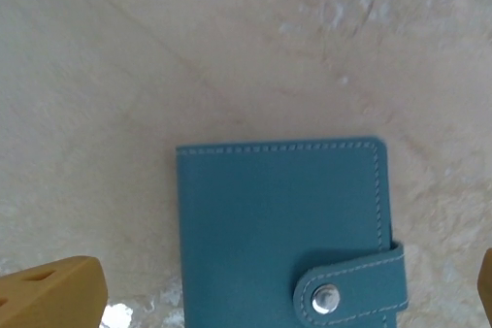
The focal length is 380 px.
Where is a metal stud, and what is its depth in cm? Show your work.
Pixel: (325, 298)
Opposite edges: (315, 310), (337, 288)
Size in the image = √((337 - 315)² + (310 - 288)²) = 31 px
Real size ≈ 1.0 cm
Depth = focal length · real size / size in the image = 380 · 1.0 / 31 = 12.3 cm
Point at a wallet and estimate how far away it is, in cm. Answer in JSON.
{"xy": [278, 230], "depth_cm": 13.2}
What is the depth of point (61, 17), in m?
0.136
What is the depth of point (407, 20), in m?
0.160
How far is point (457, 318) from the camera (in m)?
0.158
